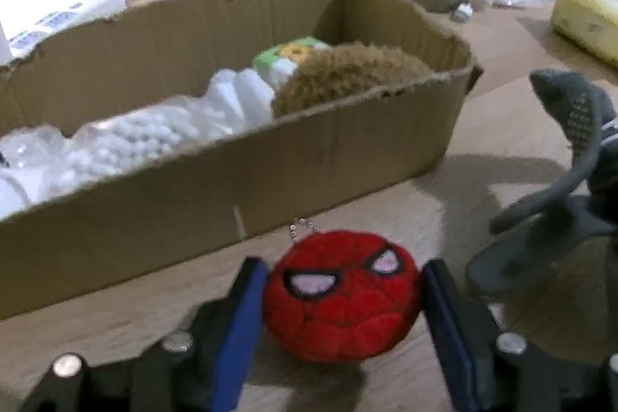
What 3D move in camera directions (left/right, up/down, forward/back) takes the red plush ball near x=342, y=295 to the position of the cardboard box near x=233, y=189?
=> 3.8 cm to the left / 2.8 cm up / 2.8 cm forward.
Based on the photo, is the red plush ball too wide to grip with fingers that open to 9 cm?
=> Nope.
